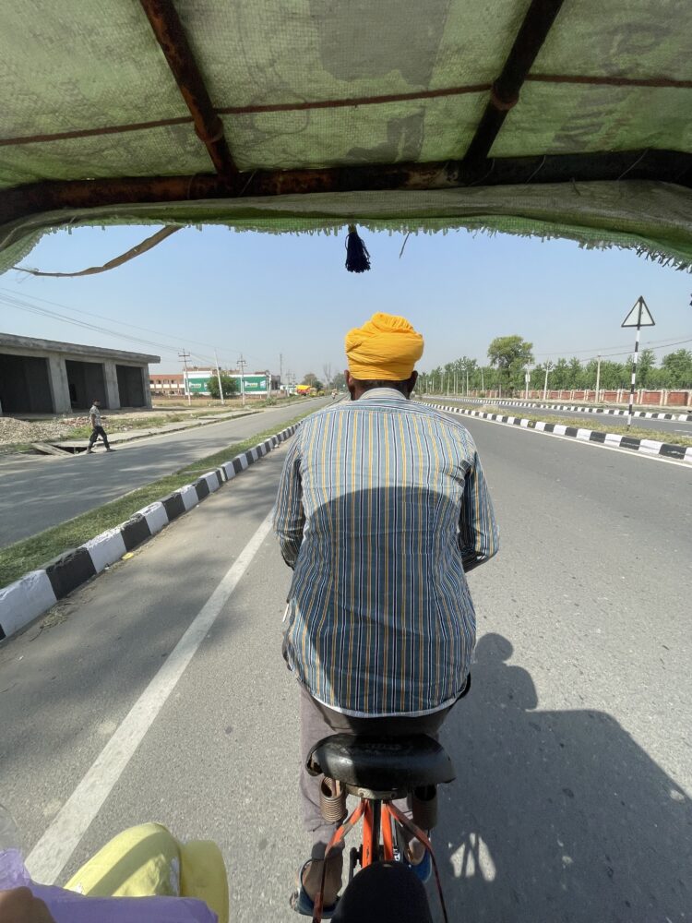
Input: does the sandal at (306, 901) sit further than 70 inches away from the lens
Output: No
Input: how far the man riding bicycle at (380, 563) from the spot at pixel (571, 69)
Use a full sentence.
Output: The distance separating the man riding bicycle at (380, 563) and the spot at pixel (571, 69) is roughly 44.1 inches.
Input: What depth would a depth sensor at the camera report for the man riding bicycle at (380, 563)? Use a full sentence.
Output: Relative to the camera, the man riding bicycle at (380, 563) sits at a depth of 41.0 inches.
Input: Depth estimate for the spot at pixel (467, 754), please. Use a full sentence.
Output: The scene depth at the spot at pixel (467, 754) is 65.7 inches.
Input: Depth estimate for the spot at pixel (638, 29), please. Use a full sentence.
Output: In camera coordinates, the spot at pixel (638, 29) has a depth of 38.1 inches.
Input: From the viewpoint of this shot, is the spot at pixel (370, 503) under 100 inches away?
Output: Yes
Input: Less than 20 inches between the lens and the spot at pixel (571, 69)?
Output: No
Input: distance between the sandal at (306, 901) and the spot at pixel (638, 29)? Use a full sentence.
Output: The vector from the sandal at (306, 901) to the spot at pixel (638, 29) has a length of 78.9 inches.
